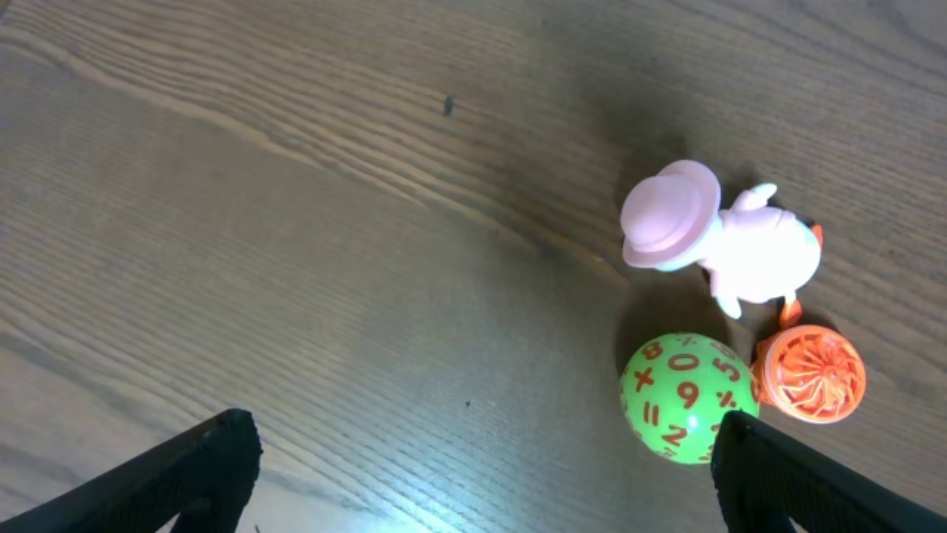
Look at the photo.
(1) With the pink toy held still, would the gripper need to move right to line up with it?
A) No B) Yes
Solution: B)
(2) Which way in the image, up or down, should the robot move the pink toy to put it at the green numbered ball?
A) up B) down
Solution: B)
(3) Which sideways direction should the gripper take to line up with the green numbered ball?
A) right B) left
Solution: A)
